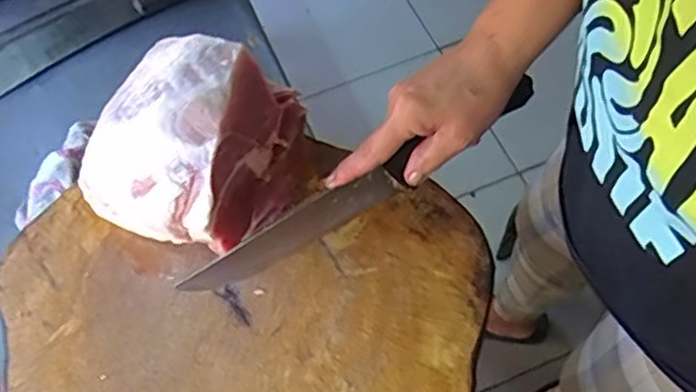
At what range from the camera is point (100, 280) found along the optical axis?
595 mm

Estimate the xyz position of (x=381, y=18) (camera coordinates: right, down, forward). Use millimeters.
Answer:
(88, -472, 1767)

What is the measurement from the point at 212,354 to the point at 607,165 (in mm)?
350

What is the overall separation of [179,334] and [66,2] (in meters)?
0.547

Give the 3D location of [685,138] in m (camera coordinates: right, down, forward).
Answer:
(0.137, -0.024, 0.271)

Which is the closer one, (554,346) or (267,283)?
(267,283)

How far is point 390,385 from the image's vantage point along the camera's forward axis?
1.766 ft

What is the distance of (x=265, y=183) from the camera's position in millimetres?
586

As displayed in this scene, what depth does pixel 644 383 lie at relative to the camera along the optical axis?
566 mm

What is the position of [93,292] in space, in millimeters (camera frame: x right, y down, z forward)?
(-226, 85, 590)

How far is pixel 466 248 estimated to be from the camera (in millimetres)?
589

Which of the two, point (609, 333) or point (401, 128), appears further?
point (609, 333)

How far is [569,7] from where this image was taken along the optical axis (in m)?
0.464

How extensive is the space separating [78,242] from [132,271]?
2.58 inches

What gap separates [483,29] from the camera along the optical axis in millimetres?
487

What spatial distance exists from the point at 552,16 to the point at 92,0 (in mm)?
655

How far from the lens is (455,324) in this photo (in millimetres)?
558

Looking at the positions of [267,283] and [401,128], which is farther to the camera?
[267,283]

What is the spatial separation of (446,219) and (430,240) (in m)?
0.025

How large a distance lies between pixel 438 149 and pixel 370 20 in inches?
52.54

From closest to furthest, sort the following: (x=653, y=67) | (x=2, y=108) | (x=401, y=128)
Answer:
(x=653, y=67) < (x=401, y=128) < (x=2, y=108)

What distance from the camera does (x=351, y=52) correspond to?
170.9cm

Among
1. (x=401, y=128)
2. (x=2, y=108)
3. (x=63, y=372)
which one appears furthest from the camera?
(x=2, y=108)
